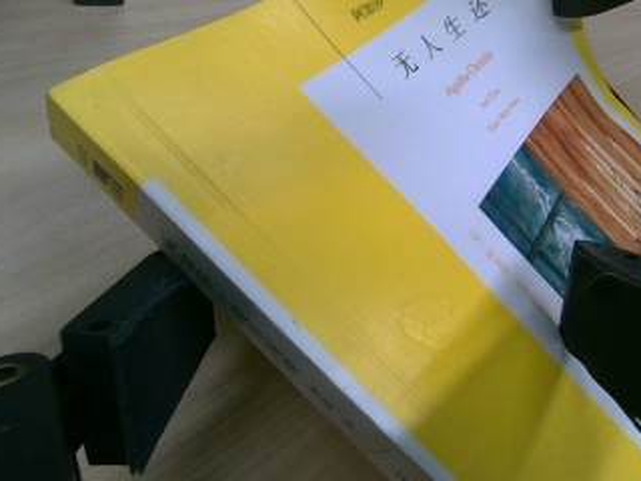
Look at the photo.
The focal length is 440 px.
How much distance separates the camera from pixel x=197, y=171? [centimeters] Leave out the unit.
7.0
How much distance separates the camera from pixel x=397, y=367? [centimeters] Leave out the unit.
7.0
How much distance separates the camera from pixel x=365, y=219? [centimeters] Leave out the unit.
7.9
